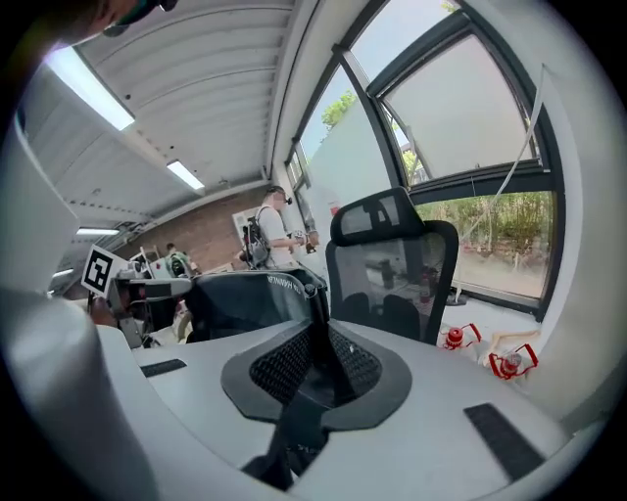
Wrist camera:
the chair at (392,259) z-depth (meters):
0.46
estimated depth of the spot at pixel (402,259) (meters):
0.43
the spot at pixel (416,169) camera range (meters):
0.87
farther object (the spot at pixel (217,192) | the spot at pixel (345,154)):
spot at pixel (217,192)
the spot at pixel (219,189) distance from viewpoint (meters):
3.32
